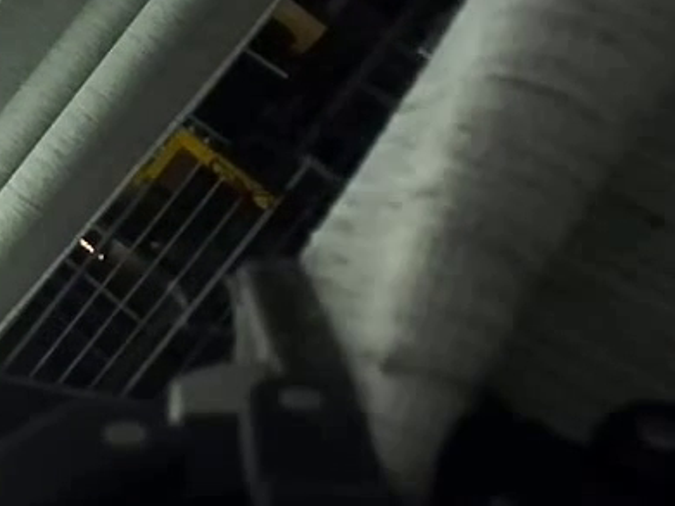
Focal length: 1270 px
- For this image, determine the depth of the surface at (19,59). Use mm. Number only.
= 1147
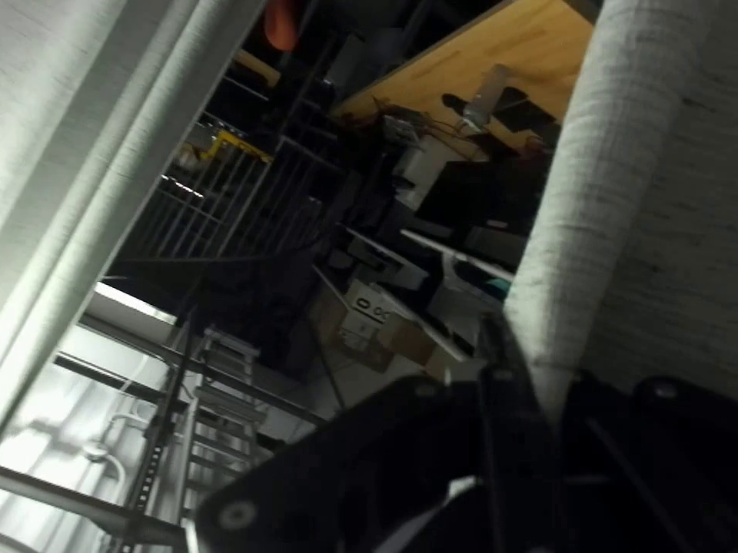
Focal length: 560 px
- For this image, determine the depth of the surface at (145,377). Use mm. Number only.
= 3027
